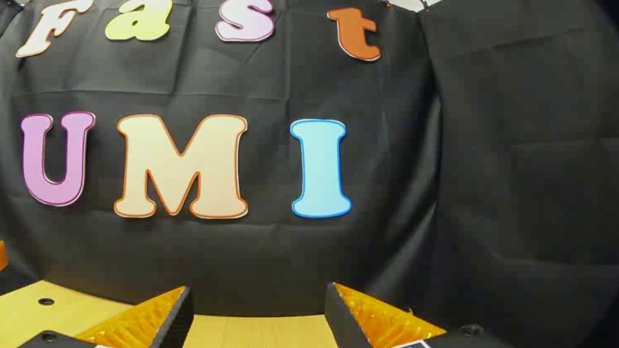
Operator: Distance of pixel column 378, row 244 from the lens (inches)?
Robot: 31.3
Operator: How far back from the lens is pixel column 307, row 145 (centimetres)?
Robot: 74.2
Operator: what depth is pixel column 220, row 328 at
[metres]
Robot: 0.572
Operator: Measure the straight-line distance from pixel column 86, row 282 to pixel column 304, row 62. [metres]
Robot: 1.024
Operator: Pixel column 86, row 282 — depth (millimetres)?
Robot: 503
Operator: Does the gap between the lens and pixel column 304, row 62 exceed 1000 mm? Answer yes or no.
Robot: no
